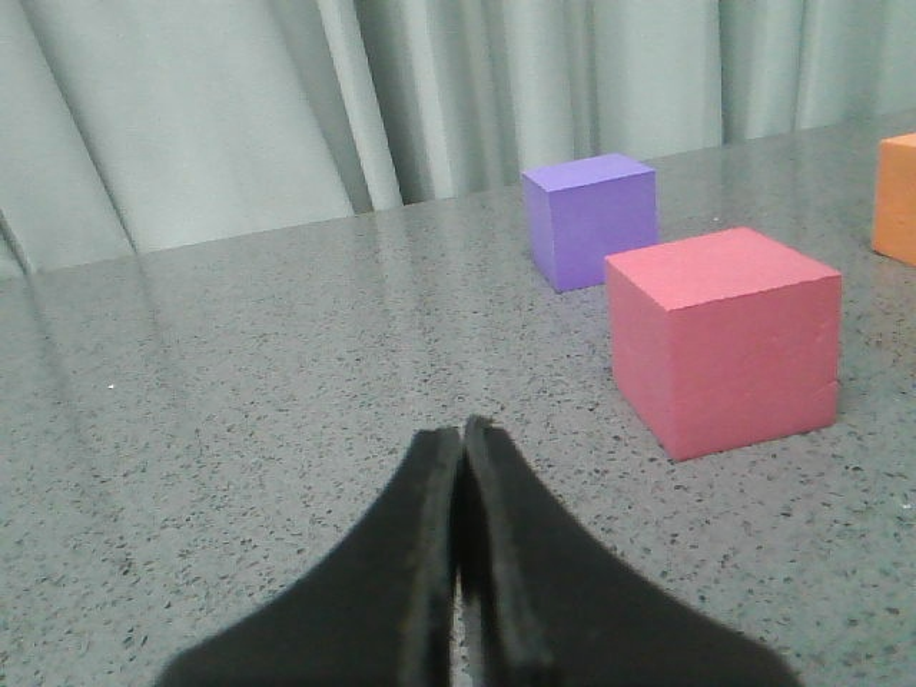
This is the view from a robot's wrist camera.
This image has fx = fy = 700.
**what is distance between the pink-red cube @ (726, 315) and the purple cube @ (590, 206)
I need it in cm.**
16.6

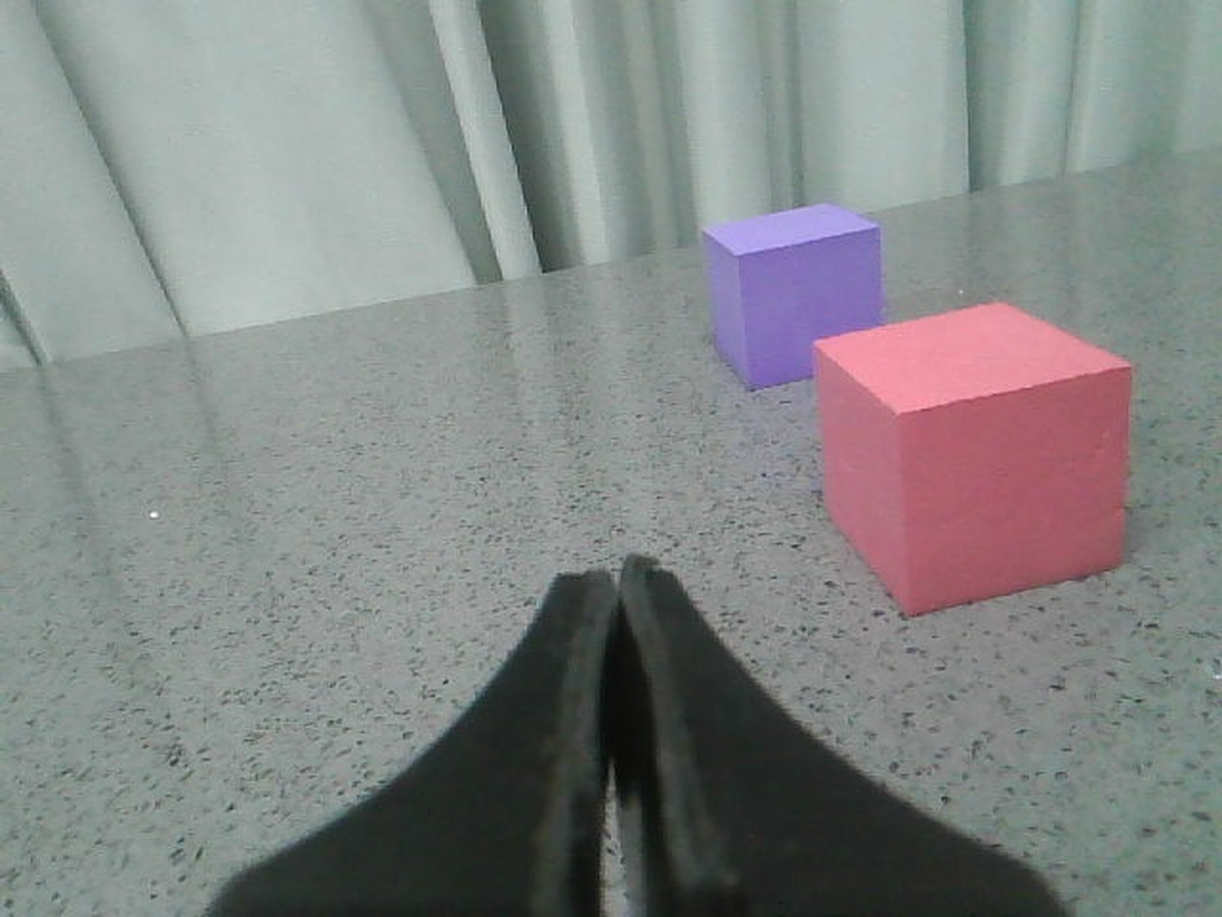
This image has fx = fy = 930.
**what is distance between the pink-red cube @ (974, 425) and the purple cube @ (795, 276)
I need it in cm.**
16.6

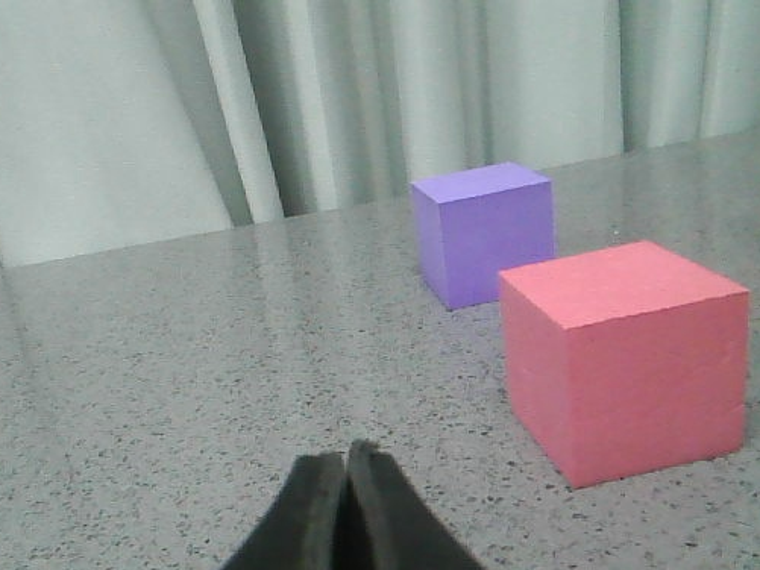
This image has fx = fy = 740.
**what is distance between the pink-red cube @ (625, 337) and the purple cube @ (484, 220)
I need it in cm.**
16.6

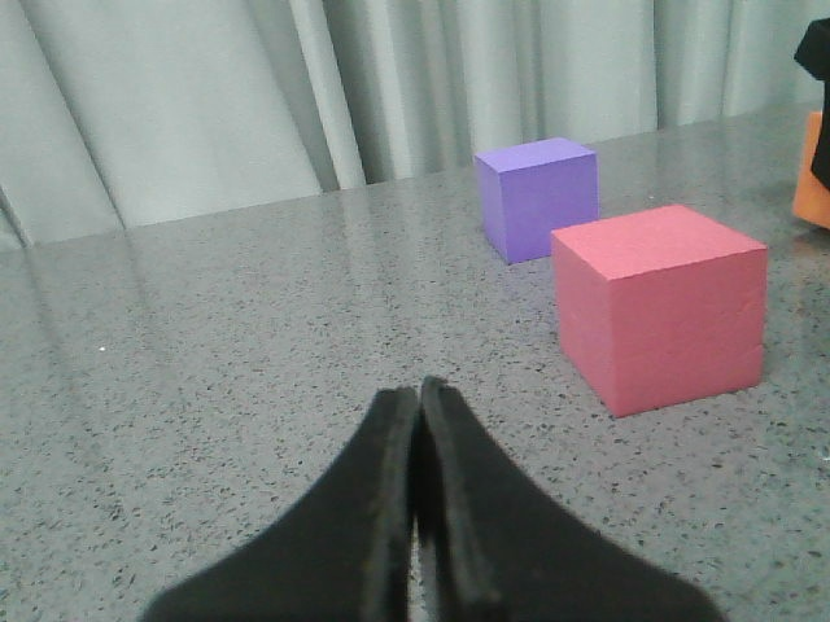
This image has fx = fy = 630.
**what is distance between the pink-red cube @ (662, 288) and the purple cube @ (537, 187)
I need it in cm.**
16.6

